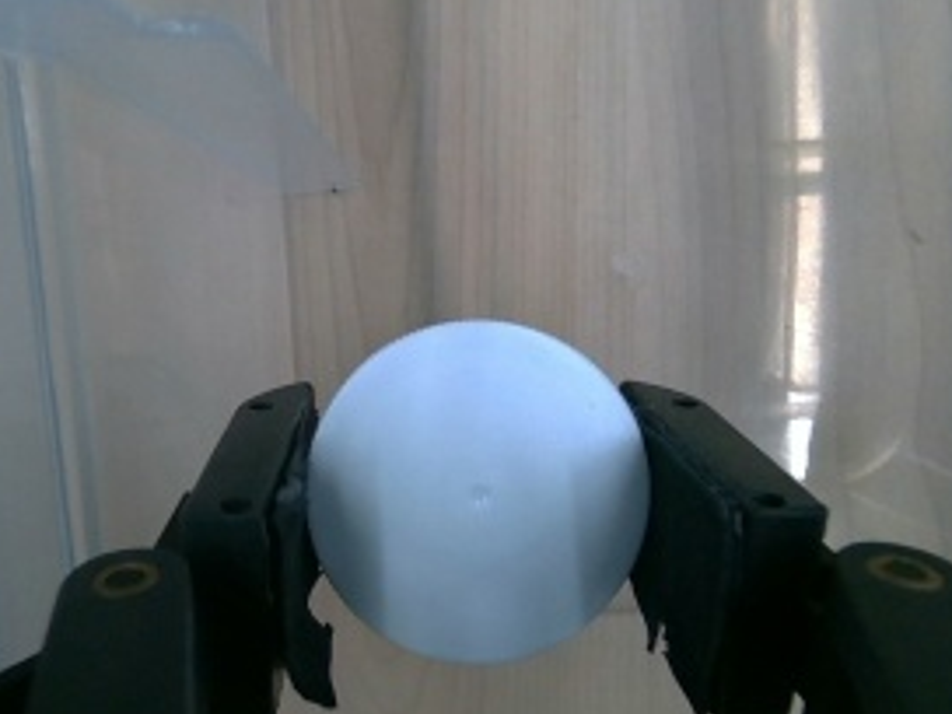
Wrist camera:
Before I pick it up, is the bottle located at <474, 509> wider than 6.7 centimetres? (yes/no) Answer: No.
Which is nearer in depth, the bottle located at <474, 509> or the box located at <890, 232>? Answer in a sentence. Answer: Out of the bottle located at <474, 509> and the box located at <890, 232>, closest to the camera is the bottle.
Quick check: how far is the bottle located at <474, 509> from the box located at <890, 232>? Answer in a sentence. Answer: The vector from the bottle located at <474, 509> to the box located at <890, 232> has a length of 0.122 metres.
